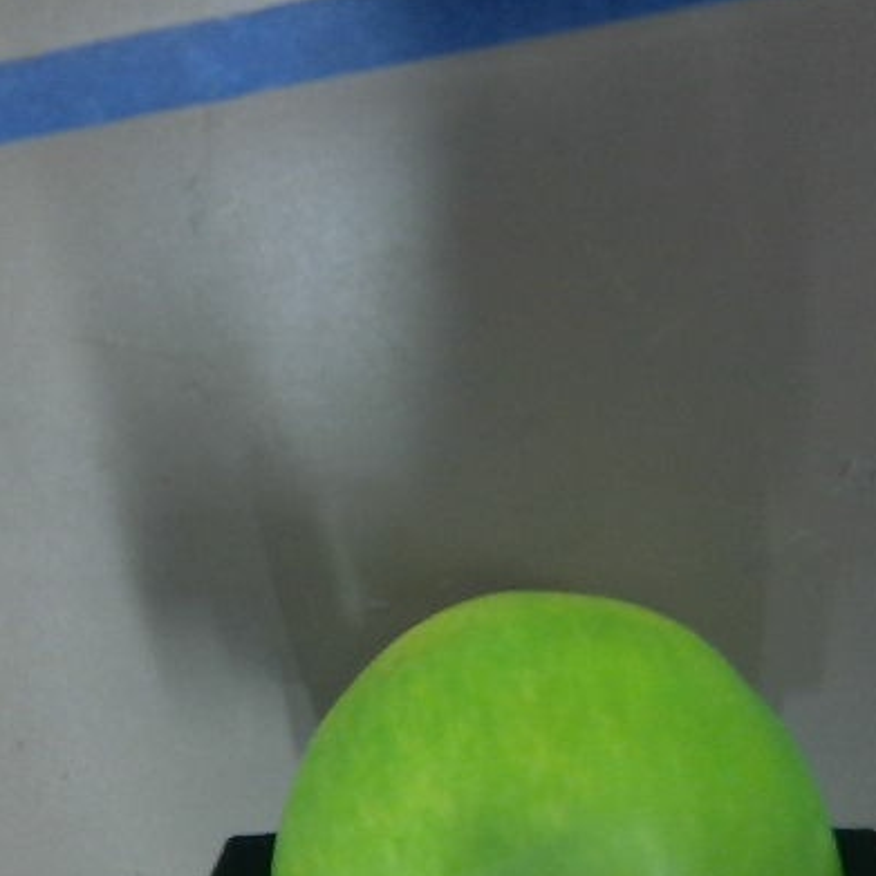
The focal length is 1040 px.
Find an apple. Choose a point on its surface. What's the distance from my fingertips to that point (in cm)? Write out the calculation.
Where the fingertips would meet: pixel (548, 867), depth ≈ 16.0 cm
Apple: pixel (554, 821), depth ≈ 11.9 cm
Forward = object depth - fingertip depth = 11.9 - 16.0 = -4.1 cm
Right of the fingertips ≈ -0.2 cm
Down from the fingertips ≈ -2.0 cm
Distance = √(forward² + right² + down²) = √((-4.1)² + (-0.2)² + (-2.0)²) = 4.6 cm
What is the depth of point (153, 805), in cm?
18.2
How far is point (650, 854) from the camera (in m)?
0.118
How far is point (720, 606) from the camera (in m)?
0.167
